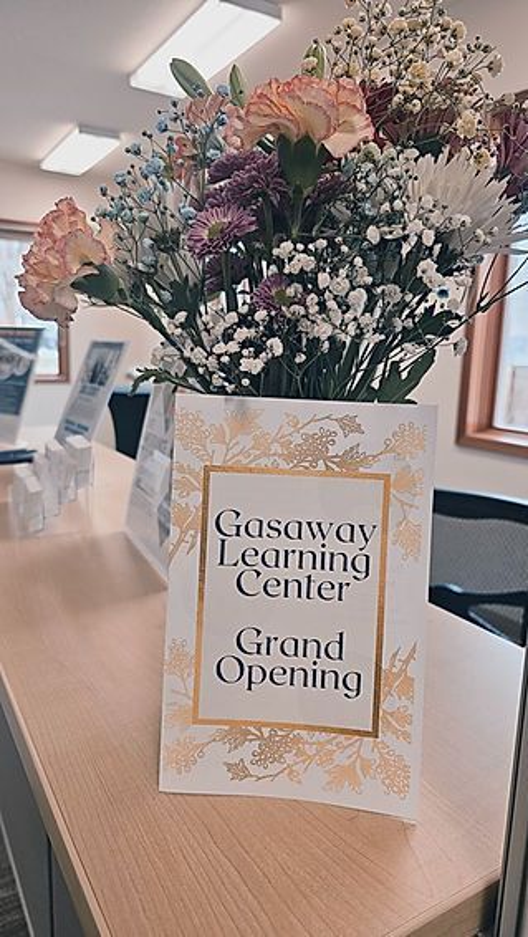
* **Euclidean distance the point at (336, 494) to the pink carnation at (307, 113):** 0.180 metres
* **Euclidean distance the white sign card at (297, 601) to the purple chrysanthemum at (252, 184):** 0.210 metres
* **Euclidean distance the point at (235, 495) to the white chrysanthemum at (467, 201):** 0.183 metres
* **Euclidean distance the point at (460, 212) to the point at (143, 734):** 0.326 metres
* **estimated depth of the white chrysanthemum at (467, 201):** 0.424 metres
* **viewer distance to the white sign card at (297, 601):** 0.452 metres
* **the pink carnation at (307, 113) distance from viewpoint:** 0.397 metres
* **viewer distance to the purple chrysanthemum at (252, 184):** 0.435 metres
